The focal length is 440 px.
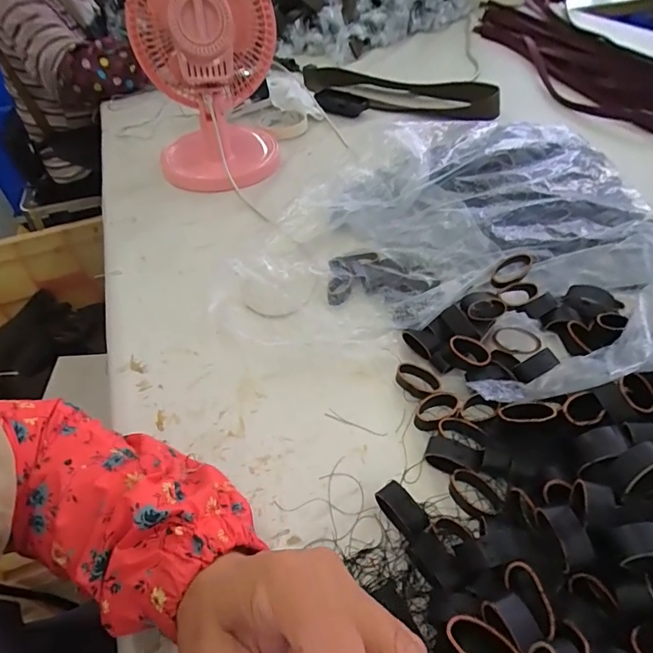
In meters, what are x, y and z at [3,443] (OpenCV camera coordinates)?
(-0.202, 0.074, 0.267)

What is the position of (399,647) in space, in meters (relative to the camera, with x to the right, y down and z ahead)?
(0.025, 0.112, 0.156)

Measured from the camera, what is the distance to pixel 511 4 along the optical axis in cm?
126.9

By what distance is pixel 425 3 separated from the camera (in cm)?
115.1

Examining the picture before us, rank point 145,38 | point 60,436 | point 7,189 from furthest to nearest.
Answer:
point 7,189, point 145,38, point 60,436

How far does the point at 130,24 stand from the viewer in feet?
1.997

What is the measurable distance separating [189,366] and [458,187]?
37.8 cm

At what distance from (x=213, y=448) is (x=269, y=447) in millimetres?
48

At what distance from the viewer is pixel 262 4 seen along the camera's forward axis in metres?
0.633

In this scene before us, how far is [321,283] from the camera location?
474 mm

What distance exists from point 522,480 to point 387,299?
209 millimetres

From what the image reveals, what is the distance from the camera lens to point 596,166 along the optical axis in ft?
1.912

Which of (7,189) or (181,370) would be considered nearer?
(181,370)

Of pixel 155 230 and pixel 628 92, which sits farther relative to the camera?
pixel 628 92

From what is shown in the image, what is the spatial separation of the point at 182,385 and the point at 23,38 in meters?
0.829

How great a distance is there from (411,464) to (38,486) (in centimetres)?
26.8

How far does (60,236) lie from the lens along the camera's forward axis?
1.096 metres

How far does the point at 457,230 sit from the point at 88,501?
41.6cm

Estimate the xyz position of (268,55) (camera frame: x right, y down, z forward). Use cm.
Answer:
(-9.1, -42.3, 68.8)

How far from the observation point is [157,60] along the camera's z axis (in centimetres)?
64.9

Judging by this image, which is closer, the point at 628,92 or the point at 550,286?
the point at 550,286

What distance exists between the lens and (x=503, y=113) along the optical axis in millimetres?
787

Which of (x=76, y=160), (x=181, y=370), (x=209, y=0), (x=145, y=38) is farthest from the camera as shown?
(x=76, y=160)
